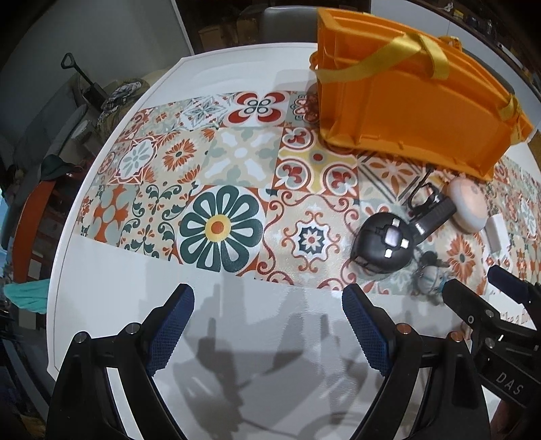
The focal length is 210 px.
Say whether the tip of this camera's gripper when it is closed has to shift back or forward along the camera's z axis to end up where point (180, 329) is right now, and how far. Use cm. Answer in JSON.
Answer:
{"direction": "back", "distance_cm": 4.1}

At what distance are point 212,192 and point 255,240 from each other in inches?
2.99

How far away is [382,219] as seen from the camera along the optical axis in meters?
0.161

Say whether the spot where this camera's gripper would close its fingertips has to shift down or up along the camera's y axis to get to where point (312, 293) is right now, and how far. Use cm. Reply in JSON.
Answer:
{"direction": "down", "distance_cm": 2.0}

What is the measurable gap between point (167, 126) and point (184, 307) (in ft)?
1.030

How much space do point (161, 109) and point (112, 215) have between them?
23.5cm

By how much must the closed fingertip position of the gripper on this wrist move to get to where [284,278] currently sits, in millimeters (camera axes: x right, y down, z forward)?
(15, 7, 48)

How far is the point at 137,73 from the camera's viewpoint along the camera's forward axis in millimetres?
1045

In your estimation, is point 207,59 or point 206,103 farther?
point 207,59

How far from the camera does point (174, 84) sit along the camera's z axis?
1.197ft

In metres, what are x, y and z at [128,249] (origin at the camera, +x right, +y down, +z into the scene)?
(-0.169, 0.023, 0.210)

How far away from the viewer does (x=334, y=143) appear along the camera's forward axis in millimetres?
210

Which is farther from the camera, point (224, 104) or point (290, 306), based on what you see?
point (224, 104)

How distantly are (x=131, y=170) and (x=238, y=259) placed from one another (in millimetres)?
231

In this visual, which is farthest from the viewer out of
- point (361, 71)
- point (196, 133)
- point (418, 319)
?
point (196, 133)

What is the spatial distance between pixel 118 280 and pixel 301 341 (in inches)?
8.45

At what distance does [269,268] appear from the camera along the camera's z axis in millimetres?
184

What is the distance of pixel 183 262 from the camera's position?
0.641 ft

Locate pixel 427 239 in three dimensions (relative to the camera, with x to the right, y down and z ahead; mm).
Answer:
(168, 10, 172)

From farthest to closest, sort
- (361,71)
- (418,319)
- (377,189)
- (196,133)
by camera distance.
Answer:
1. (196,133)
2. (377,189)
3. (418,319)
4. (361,71)

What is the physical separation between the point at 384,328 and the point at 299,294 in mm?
105

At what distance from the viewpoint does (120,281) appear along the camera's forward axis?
7.73 inches

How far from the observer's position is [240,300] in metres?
0.176

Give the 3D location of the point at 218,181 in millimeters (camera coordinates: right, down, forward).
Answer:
(-56, -55, 226)

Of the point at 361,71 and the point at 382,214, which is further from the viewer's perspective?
the point at 382,214

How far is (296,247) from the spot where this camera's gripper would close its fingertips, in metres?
0.066

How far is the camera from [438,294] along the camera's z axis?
0.150 metres
